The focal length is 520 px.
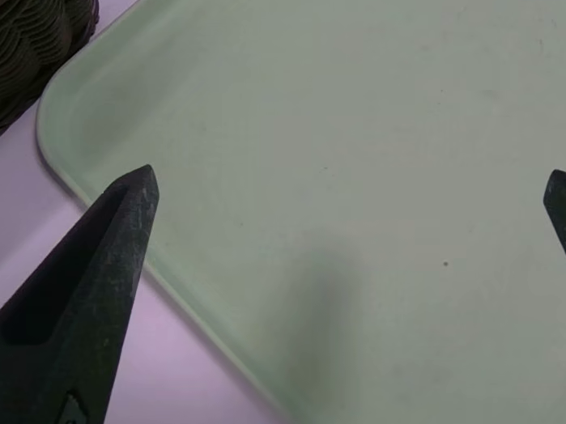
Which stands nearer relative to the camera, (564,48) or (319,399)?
(319,399)

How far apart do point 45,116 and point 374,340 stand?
6.82 inches

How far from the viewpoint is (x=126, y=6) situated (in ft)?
0.85

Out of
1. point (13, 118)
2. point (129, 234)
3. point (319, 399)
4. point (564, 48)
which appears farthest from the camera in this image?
point (13, 118)

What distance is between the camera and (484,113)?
22.5 cm

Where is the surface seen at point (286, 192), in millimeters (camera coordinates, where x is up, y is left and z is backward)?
(8, -2, -228)

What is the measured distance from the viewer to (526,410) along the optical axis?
0.20 m

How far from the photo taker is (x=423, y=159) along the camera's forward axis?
224 millimetres

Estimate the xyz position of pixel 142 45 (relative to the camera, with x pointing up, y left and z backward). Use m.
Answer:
(0.079, 0.066, -0.250)

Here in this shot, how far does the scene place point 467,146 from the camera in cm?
22.3

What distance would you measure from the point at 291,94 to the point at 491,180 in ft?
0.32

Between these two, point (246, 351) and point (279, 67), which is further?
point (279, 67)

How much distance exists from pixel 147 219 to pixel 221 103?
131 millimetres

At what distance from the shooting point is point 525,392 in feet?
0.66

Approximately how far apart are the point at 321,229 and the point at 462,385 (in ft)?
0.28

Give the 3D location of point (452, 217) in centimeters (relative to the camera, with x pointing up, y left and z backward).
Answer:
(-0.2, -7.2, -21.7)

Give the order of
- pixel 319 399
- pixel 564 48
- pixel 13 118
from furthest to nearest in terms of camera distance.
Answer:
pixel 13 118
pixel 564 48
pixel 319 399

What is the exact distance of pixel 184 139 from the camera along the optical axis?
0.782ft

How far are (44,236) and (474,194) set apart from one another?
0.19 metres

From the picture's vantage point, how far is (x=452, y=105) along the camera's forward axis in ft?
0.75

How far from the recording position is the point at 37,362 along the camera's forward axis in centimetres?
7.3

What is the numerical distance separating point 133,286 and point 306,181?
0.13 m

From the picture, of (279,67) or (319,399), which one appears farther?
(279,67)
